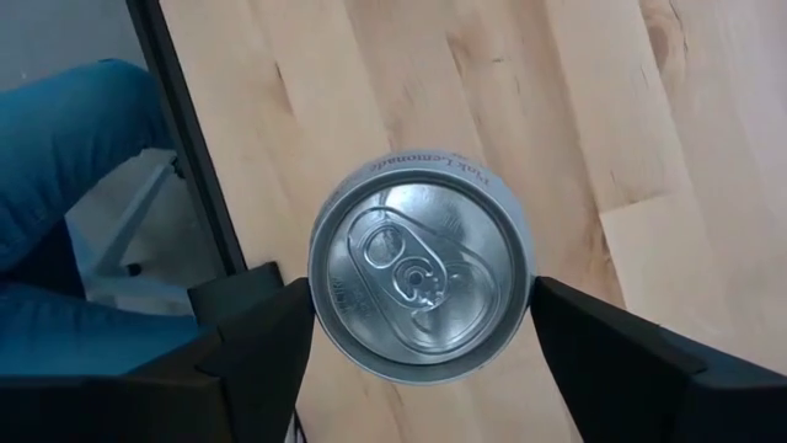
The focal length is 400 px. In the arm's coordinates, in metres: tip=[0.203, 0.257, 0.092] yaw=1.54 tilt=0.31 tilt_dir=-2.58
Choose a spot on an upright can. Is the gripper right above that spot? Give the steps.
Upright can: pixel (419, 273)
Going straight down, the gripper lands at: (428, 292)
Gap right in the picture ≈ -0.001 m
Gap up in the picture ≈ 0.007 m
Picture right, in the arm's axes = (cos(yaw), sin(yaw)) = (cos(1.54), sin(1.54)) = (0.031, 1.000)
Picture up, in the arm's axes = (-sin(yaw), cos(yaw)) = (-1.000, 0.031)
Move = gap right * picture right + gap up * picture up = -0.001 * (0.031, 1.000) + 0.007 * (-1.000, 0.031) = (-0.007, -0.001) m
New position = tip + move = (0.203, 0.257) + (-0.007, -0.001) = (0.196, 0.256) m
Length of the move = sqrt((-0.007)^2 + (-0.001)^2) = 0.007 m
Lined up (within 0.02 m)? 0.007 < 0.02, so yes
